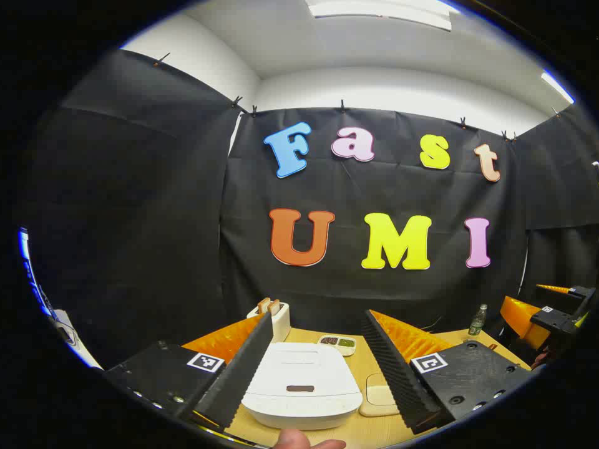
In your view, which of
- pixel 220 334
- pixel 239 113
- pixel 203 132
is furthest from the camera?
pixel 239 113

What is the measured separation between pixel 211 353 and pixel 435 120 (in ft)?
4.340

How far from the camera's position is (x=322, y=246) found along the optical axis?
90.4 cm

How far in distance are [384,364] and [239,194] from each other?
100.1 cm

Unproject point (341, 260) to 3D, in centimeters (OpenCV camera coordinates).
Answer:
(19.0, 18.7, 88.1)

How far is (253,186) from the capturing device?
0.983 m

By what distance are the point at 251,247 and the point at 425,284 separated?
0.871m

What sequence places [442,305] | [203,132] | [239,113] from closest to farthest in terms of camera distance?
1. [442,305]
2. [203,132]
3. [239,113]

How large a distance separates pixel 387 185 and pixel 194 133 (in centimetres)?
98.6

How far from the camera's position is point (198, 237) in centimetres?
84.4

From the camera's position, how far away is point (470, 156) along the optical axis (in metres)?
0.715

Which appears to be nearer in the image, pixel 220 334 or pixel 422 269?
pixel 220 334

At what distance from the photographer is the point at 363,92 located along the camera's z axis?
99.7 cm

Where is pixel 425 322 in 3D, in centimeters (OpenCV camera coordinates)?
(60.3, 55.4, 72.5)

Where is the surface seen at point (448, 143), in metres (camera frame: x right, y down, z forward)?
(0.791, -0.517, 0.775)

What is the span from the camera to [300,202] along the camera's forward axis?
94.3 cm

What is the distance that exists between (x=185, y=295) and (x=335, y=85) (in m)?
1.690

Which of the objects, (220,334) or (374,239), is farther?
(374,239)

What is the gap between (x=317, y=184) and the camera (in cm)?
93.7

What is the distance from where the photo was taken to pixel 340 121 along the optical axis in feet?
3.098

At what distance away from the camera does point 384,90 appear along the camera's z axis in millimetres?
963

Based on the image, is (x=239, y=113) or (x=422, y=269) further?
(x=239, y=113)

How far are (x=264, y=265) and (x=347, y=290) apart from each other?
1.376ft
